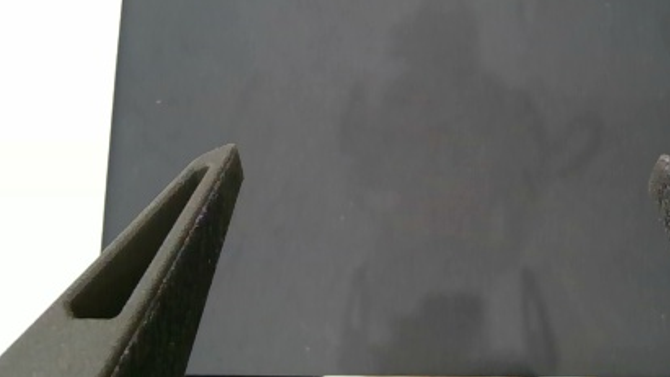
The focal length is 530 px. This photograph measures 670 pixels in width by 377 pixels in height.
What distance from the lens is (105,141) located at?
1.308ft

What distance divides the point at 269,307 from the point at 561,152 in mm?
216

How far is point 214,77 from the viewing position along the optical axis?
0.39 metres

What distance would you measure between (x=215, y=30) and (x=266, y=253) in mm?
165

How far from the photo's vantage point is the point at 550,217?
32.5 cm

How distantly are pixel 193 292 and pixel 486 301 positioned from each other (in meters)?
0.26

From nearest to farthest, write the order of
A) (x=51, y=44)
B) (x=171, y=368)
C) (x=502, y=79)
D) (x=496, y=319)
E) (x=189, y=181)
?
1. (x=171, y=368)
2. (x=189, y=181)
3. (x=496, y=319)
4. (x=502, y=79)
5. (x=51, y=44)

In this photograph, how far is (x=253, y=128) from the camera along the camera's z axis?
0.38 m

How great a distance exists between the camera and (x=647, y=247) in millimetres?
309

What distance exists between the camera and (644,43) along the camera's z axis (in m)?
0.33

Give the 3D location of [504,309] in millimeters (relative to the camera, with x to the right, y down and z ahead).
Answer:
(107, 76, 323)

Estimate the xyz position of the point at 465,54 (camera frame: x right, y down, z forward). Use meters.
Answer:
(0.090, -0.091, 0.352)

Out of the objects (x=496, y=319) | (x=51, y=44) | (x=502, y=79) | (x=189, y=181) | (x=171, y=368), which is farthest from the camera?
(x=51, y=44)

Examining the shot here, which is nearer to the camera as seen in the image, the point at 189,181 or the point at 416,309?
the point at 189,181

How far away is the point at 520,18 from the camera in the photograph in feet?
1.14

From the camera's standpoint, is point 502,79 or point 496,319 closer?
point 496,319

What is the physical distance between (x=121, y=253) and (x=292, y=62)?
30.0 centimetres

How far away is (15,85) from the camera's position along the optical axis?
0.42 metres

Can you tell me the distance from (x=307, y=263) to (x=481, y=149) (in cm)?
13.7

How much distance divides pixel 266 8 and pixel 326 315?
0.22 meters

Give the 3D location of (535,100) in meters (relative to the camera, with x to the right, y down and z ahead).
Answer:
(0.134, -0.059, 0.338)

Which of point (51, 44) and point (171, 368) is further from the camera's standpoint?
point (51, 44)

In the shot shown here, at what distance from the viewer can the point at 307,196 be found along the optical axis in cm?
36.1
